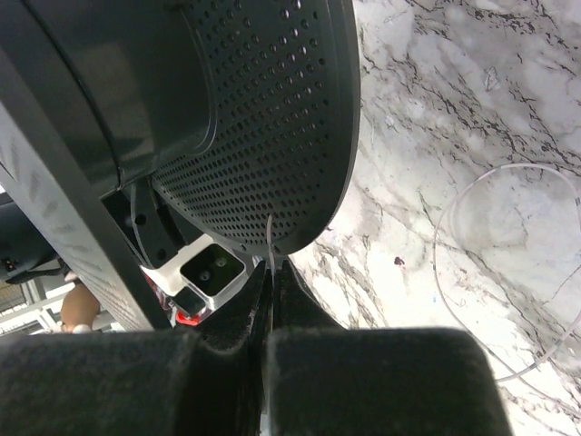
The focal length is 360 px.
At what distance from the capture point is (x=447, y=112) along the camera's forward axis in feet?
0.670

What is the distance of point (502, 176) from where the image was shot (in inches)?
7.56

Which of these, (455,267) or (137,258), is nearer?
(455,267)

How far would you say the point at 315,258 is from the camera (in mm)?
368

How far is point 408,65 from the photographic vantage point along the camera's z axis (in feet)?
0.700

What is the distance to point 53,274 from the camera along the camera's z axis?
30.0 cm

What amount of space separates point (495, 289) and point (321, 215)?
0.154m

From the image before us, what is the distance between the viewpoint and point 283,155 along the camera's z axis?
4.69 inches

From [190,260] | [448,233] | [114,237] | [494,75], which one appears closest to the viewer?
[114,237]

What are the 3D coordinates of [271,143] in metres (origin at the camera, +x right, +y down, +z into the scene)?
(-0.007, -0.025, 0.118)

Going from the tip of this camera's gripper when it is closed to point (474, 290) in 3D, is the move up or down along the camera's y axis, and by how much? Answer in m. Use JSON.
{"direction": "down", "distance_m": 0.026}

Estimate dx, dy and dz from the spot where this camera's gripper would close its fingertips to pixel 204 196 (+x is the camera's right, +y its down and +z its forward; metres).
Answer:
(-0.038, -0.031, 0.028)

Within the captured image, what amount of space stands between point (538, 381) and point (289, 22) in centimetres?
24.7

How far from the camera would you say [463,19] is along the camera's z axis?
0.591 ft

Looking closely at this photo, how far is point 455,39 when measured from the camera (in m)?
0.187

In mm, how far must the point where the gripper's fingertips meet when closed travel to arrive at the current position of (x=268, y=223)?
19

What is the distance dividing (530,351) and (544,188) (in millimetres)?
103

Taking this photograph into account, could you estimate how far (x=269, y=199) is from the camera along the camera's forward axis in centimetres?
13.8

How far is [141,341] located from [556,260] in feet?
0.704

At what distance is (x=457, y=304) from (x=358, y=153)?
0.129 m

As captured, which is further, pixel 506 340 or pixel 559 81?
pixel 506 340

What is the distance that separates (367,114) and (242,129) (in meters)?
0.152

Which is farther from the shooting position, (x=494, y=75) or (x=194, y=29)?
(x=494, y=75)

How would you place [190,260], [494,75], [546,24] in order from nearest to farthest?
[546,24] < [494,75] < [190,260]

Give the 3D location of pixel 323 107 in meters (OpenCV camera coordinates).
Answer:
(0.008, -0.030, 0.096)

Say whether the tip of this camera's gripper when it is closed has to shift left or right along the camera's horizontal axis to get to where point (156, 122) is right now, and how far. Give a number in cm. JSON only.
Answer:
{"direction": "left", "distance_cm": 3.9}

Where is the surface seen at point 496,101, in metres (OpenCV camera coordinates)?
(0.104, -0.061, 0.181)
